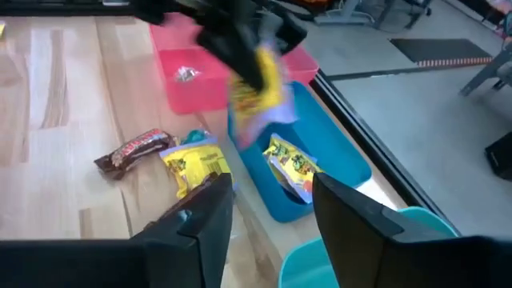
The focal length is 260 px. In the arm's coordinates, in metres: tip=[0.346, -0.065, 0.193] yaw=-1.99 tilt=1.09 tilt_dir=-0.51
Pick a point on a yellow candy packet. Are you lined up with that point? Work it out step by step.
Yellow candy packet: at (194, 160)
Where the gripper would land, going straight down: below the picture
Error right in the picture ~ -0.057 m
Error up in the picture ~ 0.147 m
Picture right, in the arm's axes = (cos(yaw), sin(yaw)) = (cos(-1.99), sin(-1.99)) = (-0.407, -0.913)
Picture up, in the arm's axes = (-sin(yaw), cos(yaw)) = (0.913, -0.407)
Move = error right * picture right + error up * picture up = -0.057 * (-0.407, -0.913) + 0.147 * (0.913, -0.407) = (0.157, -0.008) m
New position = tip + move = (0.346, -0.065) + (0.157, -0.008) = (0.503, -0.073) m
Length of the move = sqrt(0.157**2 + (-0.008)**2) = 0.157 m
Lined up (within 0.02 m)? 0.157 >= 0.02, so no
